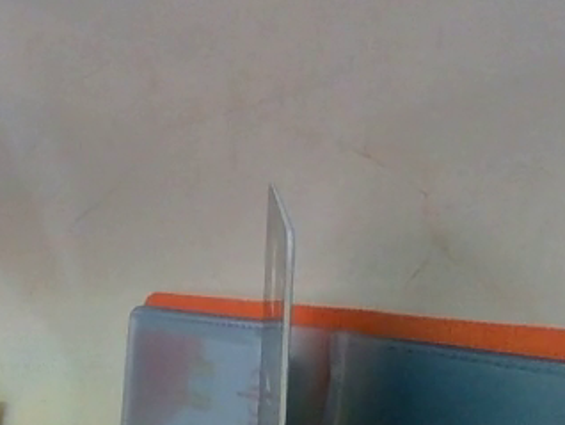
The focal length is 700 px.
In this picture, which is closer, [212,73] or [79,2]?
[212,73]

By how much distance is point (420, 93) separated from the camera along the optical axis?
0.143 metres

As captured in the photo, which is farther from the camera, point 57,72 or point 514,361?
point 57,72

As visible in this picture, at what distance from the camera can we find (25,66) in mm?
265

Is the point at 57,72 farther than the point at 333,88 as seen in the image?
Yes

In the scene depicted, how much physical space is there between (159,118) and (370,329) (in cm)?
9.8

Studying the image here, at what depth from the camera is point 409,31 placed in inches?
5.79

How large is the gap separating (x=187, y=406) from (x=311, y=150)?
0.065 m

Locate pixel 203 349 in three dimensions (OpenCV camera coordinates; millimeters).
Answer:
(-18, 31, 157)

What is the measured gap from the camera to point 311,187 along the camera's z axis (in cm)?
15.8

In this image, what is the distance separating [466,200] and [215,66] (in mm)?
85

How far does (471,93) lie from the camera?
0.134m

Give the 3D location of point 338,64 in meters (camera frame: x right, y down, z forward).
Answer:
(0.012, -0.032, 0.158)

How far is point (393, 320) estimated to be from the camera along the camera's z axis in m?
0.135

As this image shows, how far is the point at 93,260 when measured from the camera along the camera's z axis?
21.4cm

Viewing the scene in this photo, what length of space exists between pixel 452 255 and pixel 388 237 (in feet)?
0.049

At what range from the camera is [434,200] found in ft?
0.446

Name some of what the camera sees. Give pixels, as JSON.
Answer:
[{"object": "thin credit card", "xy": [278, 345]}]
